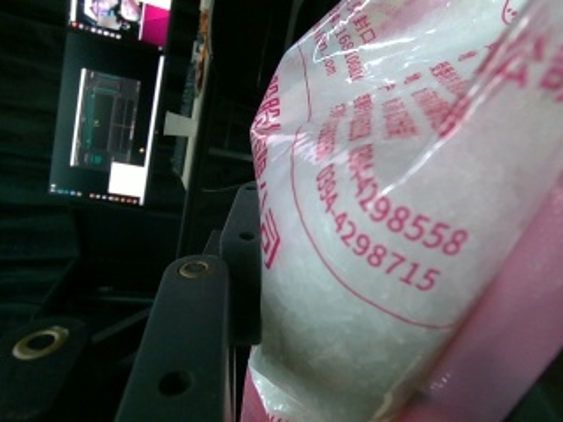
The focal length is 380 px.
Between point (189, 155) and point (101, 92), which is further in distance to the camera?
point (101, 92)

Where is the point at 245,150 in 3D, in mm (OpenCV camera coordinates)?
(-151, -258, 1635)

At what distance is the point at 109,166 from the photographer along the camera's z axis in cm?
153.2

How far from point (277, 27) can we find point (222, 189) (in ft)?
2.87

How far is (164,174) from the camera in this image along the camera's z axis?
5.409 feet

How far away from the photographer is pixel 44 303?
5.199ft

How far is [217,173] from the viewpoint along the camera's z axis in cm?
182.9

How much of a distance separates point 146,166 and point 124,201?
6.90 inches

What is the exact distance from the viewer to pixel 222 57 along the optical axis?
104.8cm

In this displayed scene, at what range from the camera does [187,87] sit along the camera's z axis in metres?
1.43

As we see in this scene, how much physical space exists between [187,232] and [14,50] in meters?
1.22

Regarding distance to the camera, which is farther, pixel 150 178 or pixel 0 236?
pixel 0 236

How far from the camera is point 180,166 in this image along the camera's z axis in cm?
144.8

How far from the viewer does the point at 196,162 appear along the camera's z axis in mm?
1103

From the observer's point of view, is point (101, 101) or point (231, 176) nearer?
point (101, 101)

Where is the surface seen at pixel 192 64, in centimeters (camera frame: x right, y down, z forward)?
(-31.6, -52.7, 137.8)

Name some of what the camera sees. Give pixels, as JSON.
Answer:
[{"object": "bag", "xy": [421, 218]}]

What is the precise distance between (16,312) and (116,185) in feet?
2.70
